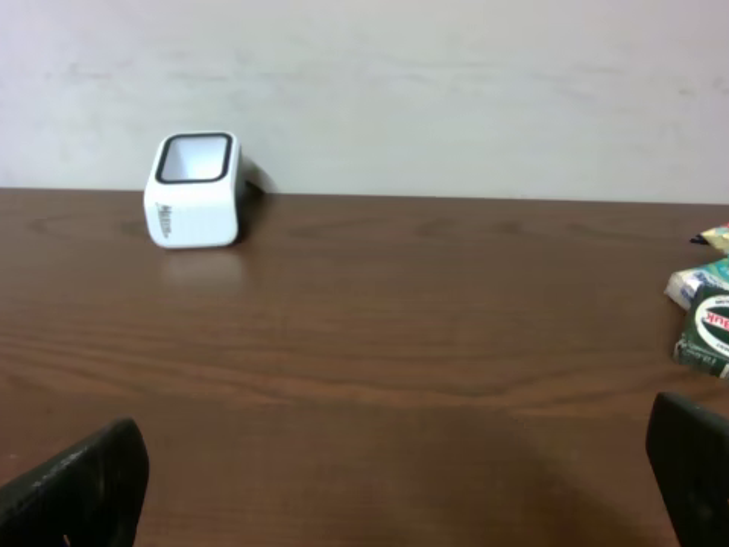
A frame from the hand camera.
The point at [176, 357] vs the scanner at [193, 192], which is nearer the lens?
The point at [176, 357].
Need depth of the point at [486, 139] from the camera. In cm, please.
Approx. 55.7 cm.
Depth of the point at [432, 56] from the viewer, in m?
Approx. 0.510 m.
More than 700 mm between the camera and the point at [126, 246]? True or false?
False.
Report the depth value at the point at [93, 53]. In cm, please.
Approx. 54.5 cm.
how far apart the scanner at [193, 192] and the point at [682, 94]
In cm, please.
Approx. 52.4 cm.
